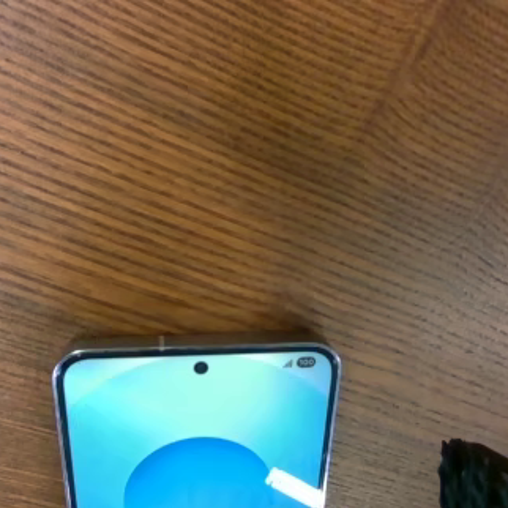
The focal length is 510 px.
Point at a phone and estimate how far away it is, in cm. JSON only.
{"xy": [193, 415], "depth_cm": 12.8}
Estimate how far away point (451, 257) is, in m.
0.131
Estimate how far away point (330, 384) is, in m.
0.128
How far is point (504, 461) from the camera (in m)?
0.082
